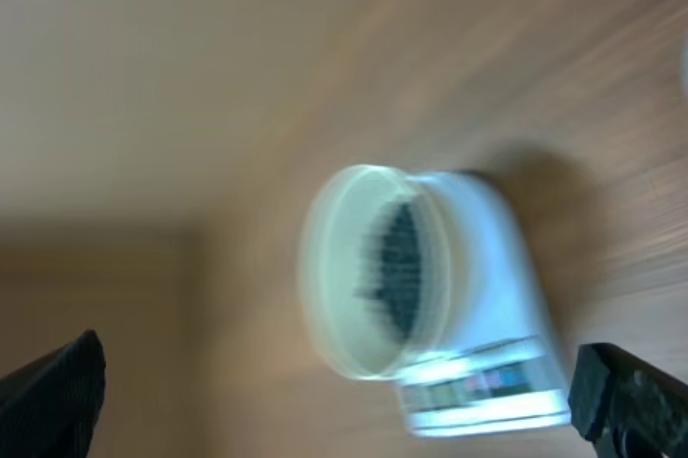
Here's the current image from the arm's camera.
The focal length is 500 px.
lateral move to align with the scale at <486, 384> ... Right: 0.109 metres
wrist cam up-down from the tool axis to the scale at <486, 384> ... Down: 0.239 metres
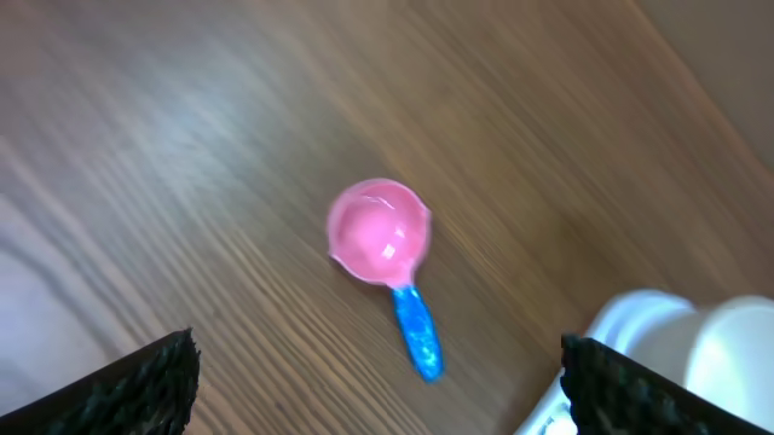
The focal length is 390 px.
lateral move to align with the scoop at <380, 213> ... Left: 0.006 metres
